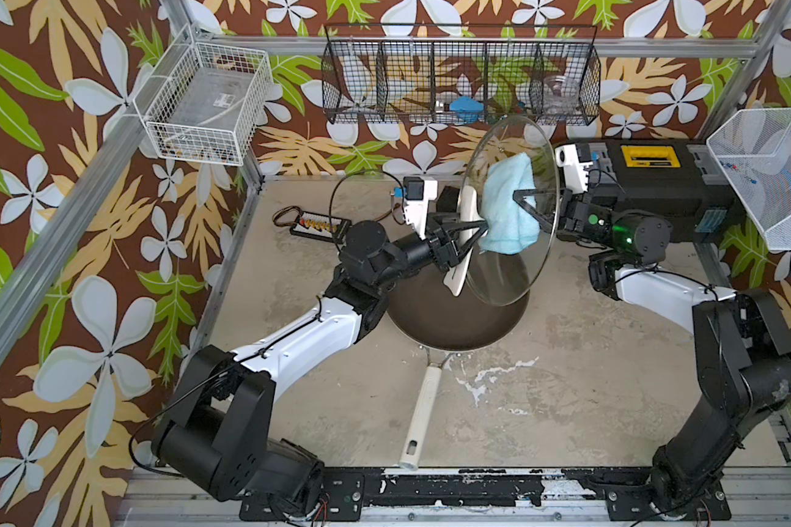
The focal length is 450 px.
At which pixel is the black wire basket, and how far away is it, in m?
(435, 74), 0.986 m
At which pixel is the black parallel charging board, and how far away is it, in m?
(309, 225), 1.108 m
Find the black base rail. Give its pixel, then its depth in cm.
(335, 494), 75.3 cm
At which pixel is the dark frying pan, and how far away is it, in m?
(443, 322), 0.907 m
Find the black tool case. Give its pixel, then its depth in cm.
(684, 180), 99.9 cm
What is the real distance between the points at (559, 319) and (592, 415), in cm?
19.9
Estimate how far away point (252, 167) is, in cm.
121.1
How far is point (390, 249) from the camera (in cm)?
60.3
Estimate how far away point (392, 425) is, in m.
0.831
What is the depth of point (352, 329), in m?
0.605
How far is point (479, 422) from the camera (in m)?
0.838
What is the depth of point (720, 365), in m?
0.493
